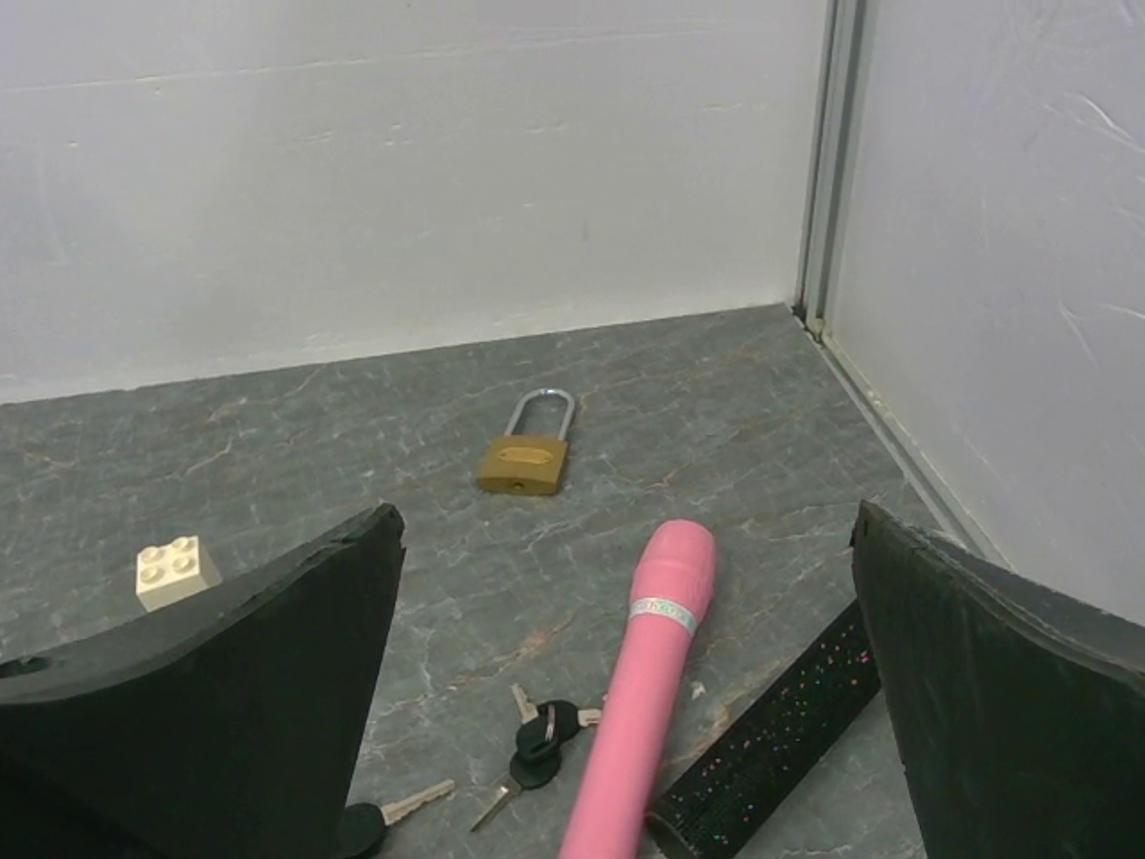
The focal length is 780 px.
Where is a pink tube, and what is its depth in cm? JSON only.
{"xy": [675, 573], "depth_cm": 42.1}
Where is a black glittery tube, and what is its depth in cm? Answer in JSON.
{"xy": [737, 782], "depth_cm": 33.6}
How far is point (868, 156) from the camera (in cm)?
62.5
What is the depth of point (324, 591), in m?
0.112
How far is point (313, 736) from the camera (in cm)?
10.9
